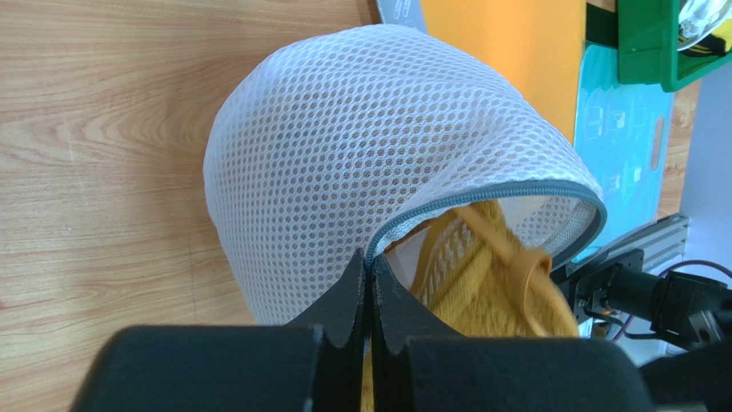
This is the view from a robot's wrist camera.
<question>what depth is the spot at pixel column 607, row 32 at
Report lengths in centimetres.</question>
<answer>42.7 cm.</answer>
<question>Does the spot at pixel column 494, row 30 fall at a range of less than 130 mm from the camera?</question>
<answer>No.</answer>
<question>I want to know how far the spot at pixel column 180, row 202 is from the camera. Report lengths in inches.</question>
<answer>8.6 in.</answer>
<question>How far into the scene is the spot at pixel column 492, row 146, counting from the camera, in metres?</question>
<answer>0.123 m.</answer>
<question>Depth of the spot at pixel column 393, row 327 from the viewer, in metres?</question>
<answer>0.076 m.</answer>
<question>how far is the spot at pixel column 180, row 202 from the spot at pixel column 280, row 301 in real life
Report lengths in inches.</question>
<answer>4.2 in.</answer>
